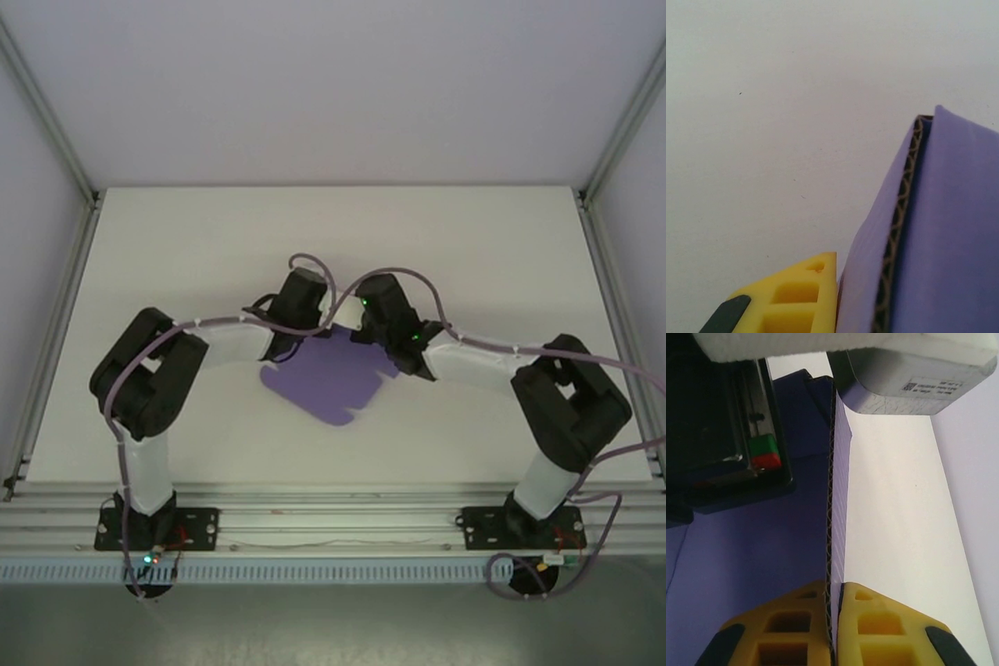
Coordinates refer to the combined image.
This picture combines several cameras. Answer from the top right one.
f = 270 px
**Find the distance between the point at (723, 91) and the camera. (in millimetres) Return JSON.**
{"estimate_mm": 143}

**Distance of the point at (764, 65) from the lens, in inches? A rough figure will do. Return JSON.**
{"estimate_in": 6}

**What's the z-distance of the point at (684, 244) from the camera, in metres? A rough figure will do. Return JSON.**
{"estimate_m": 0.12}

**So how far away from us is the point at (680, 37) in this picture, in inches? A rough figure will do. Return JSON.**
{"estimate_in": 6}

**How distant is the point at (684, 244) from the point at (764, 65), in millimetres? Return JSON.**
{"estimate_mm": 99}

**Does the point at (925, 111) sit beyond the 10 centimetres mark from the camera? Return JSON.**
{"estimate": true}

